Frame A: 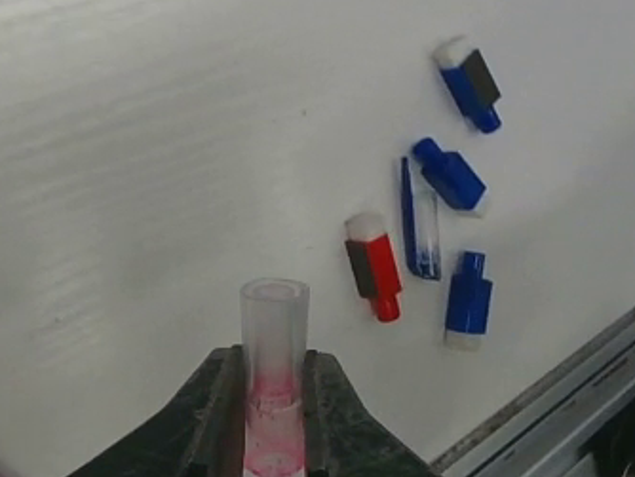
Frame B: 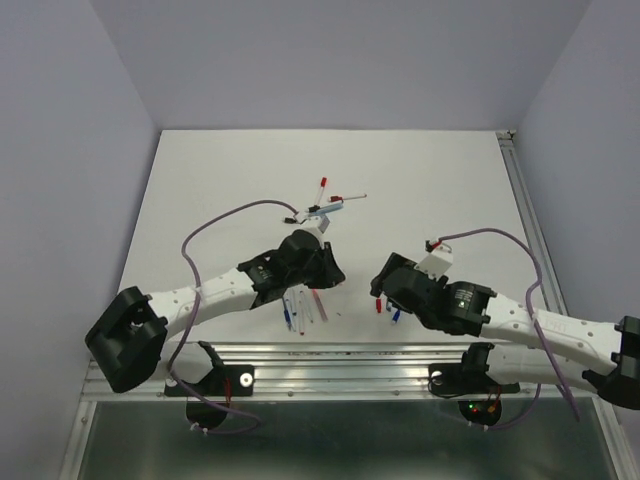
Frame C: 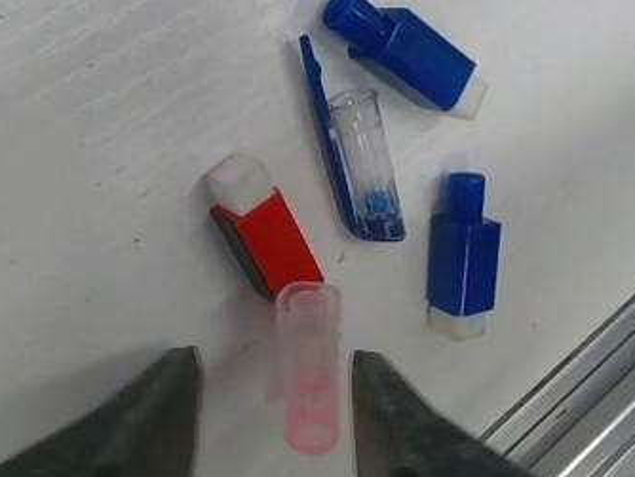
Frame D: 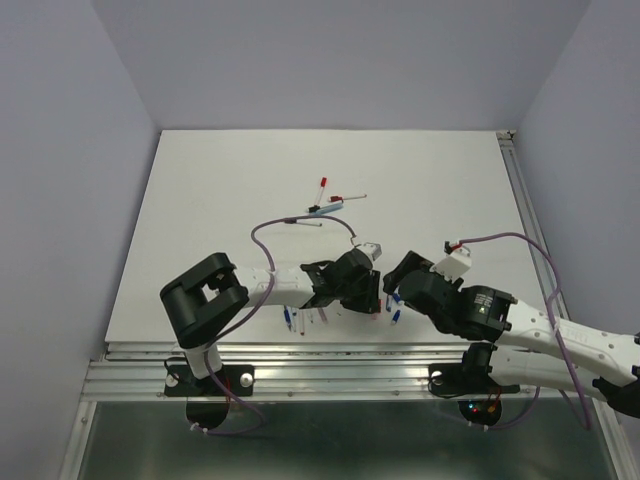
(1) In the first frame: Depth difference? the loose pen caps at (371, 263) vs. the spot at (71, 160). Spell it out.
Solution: Five centimetres.
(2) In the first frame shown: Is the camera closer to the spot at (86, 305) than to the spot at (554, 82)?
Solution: Yes.
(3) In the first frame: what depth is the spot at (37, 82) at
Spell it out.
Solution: Twenty-one centimetres.
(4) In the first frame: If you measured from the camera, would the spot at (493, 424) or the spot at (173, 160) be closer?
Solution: The spot at (173, 160).
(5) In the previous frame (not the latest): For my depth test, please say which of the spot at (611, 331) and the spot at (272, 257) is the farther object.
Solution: The spot at (611, 331).
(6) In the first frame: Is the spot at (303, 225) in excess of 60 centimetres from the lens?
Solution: No.
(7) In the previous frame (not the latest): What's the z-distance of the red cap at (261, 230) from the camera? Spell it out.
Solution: Fourteen centimetres.
